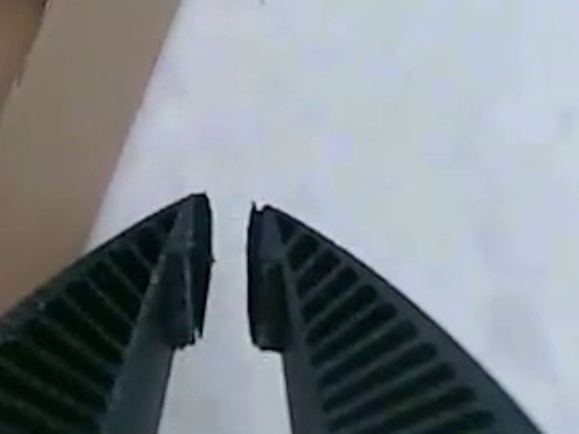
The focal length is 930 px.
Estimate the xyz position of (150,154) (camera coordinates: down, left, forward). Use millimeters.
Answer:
(-15, 33, 219)

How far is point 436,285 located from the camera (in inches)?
7.61

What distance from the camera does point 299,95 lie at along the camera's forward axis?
21.5cm

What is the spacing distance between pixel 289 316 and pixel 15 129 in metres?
0.07

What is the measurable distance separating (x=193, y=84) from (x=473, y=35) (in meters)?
0.07

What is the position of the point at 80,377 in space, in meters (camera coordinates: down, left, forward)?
(0.018, 0.023, 0.103)

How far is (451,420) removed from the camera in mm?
97

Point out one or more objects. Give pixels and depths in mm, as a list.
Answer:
- cardboard box (62, 70): 179 mm

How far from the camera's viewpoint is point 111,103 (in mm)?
206

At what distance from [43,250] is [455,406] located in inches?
4.33

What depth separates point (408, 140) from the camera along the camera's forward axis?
0.20 metres

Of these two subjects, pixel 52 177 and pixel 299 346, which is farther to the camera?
pixel 52 177

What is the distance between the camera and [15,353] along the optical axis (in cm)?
10.4

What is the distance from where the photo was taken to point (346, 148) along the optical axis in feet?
0.68

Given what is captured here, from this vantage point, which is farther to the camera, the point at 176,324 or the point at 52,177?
the point at 52,177

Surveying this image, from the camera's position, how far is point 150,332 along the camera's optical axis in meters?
0.12

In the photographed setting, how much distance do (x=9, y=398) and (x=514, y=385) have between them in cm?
11.3
